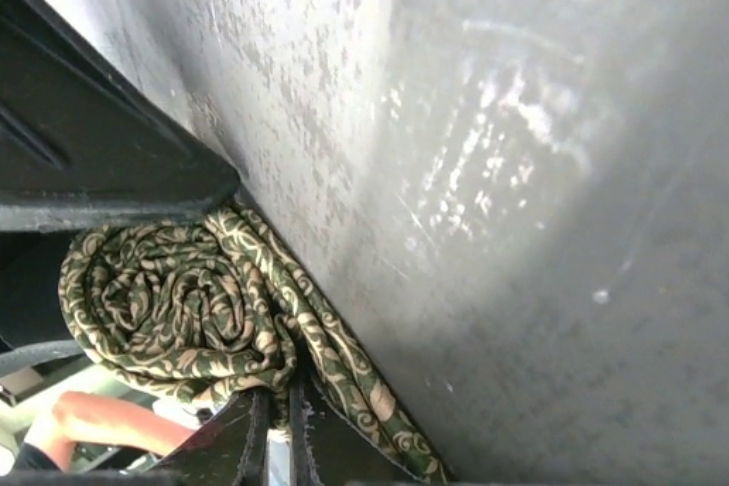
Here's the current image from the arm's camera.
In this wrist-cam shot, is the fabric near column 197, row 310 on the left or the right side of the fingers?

Left

